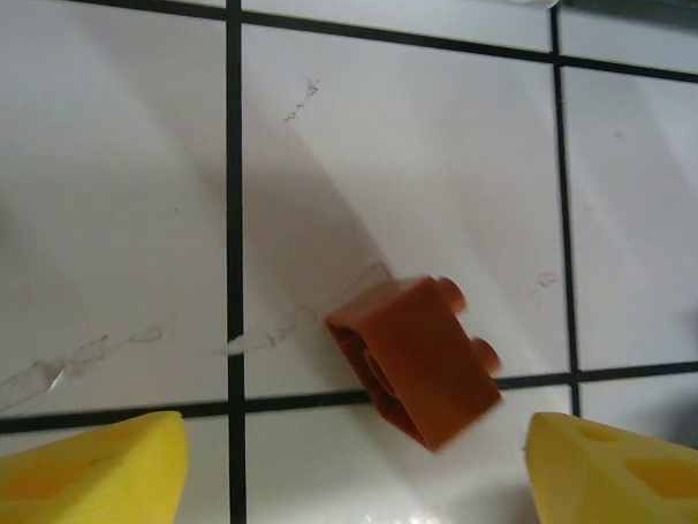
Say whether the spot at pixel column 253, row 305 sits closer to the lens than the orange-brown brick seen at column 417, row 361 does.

no

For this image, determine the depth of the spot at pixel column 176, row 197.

approx. 0.111 metres

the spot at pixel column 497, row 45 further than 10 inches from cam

no

